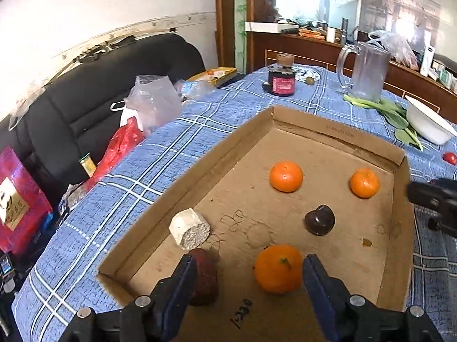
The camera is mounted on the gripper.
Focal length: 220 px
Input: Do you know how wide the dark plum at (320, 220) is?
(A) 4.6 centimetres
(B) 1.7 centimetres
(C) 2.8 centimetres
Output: C
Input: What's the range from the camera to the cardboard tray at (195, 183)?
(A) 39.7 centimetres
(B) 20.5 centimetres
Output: B
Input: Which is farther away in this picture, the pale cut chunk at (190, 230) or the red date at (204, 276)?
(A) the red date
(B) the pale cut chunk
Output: B
